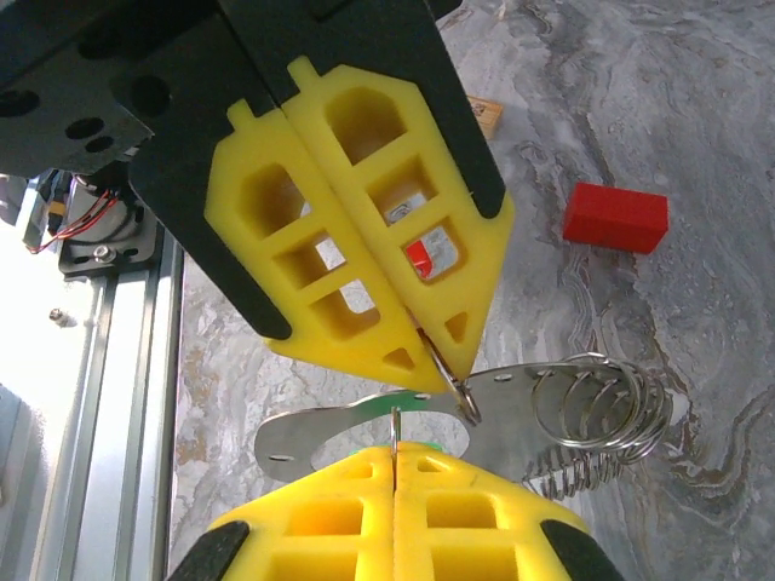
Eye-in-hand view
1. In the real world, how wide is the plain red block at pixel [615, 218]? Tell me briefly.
My estimate is 4 centimetres.
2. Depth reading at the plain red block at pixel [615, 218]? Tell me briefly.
31 centimetres, roughly.
